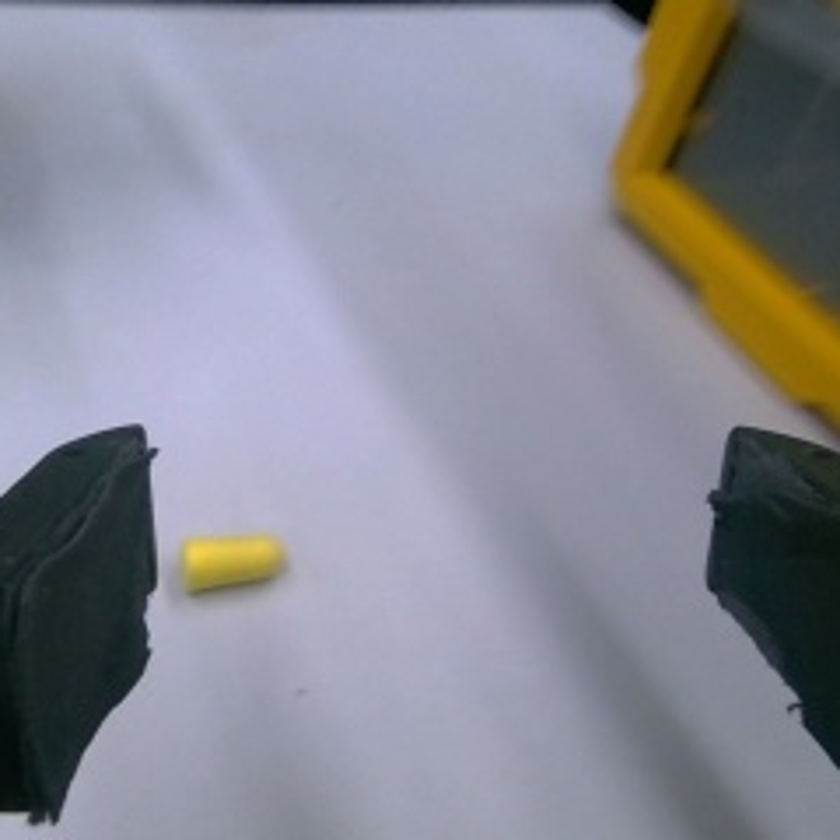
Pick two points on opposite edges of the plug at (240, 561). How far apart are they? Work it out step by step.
Physical span ≈ 2.5 cm
Edge pixels: (178, 566), (283, 559)
Span in pixels = √((283 - 178)² + (566 - 559)²) = 105 px
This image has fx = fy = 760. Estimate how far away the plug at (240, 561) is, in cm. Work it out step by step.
Depth = focal length × physical span / span in pixels = 760 × 2.5 / 105 = 18.1 cm
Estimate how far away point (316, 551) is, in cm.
19.7
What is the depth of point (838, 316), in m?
0.251
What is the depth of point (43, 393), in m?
0.220
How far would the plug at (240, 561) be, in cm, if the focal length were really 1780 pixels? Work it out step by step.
Depth = focal length × physical span / span in pixels = 1780 × 2.5 / 105 = 42.4 cm
